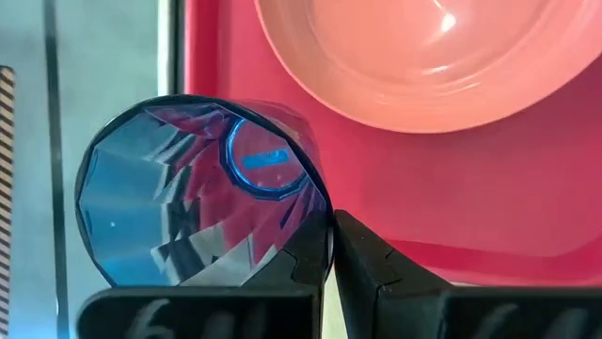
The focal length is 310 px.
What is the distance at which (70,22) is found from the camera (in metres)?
1.372

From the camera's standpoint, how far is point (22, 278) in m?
1.588

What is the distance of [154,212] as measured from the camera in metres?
0.130

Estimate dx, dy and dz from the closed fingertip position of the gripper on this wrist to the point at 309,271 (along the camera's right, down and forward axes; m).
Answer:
(-0.009, 0.001, -0.046)

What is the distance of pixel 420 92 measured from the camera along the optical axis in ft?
0.756

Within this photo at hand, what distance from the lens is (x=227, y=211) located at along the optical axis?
0.144 m

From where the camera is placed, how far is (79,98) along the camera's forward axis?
1.390m

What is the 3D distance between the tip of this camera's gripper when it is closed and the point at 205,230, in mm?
61

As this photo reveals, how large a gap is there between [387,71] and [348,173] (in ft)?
0.291

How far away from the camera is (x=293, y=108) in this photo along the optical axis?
10.63 inches

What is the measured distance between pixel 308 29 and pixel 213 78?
100 millimetres

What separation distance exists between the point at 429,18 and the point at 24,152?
1.958 m

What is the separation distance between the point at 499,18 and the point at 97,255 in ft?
0.927

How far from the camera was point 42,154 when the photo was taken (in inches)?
58.16

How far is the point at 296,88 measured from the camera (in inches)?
10.56

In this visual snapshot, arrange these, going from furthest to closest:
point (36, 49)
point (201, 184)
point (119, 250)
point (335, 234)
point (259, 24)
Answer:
point (36, 49), point (259, 24), point (201, 184), point (119, 250), point (335, 234)

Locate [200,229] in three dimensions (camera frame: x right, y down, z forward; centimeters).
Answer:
(-4.6, 2.5, 13.6)

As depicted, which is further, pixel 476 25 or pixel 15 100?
pixel 15 100

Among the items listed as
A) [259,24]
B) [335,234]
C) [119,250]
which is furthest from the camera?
[259,24]

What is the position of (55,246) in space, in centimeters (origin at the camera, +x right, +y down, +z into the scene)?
(-124.5, 36.9, 151.0)

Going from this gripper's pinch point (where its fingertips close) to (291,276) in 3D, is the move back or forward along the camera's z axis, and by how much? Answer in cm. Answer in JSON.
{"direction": "back", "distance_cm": 4.8}

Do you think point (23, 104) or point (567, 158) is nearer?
point (567, 158)

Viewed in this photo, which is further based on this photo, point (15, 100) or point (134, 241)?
point (15, 100)

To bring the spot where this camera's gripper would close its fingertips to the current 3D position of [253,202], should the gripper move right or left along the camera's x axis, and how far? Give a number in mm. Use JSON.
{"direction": "left", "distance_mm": 34}

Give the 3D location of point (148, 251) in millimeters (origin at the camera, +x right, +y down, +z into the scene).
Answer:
(-64, 33, 125)

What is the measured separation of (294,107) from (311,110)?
0.051 ft

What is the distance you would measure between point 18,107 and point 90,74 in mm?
483
